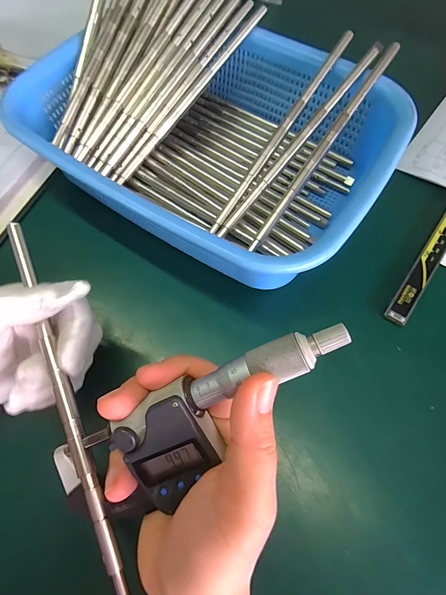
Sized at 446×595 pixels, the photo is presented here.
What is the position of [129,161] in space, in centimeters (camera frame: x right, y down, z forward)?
(-8.1, -11.7, 28.6)

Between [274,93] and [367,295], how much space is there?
0.700ft

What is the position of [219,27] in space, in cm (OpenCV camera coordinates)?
(-0.3, -23.1, 28.3)

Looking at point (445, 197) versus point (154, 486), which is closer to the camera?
point (154, 486)

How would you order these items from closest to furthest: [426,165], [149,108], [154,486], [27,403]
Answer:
[154,486]
[27,403]
[149,108]
[426,165]

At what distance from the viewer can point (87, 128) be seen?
0.919 ft

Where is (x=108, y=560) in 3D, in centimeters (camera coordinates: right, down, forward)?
(-5.4, 12.5, 15.7)

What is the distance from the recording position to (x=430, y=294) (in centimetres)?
26.0

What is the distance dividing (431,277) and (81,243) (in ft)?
1.001

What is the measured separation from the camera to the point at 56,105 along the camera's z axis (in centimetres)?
29.6

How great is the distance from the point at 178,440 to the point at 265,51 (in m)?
0.324

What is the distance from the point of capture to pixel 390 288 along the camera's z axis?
0.261m

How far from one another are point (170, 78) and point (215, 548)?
0.327 metres

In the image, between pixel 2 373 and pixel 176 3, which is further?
pixel 176 3

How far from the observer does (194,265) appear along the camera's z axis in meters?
0.278

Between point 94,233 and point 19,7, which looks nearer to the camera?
point 94,233

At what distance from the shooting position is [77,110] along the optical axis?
275 mm

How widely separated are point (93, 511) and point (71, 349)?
0.080 m

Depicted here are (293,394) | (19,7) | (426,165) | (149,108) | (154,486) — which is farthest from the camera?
(19,7)

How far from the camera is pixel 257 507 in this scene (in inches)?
4.90

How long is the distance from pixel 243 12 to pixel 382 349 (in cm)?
30.5

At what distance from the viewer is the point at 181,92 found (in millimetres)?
287

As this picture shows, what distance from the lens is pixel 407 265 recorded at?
0.877 ft
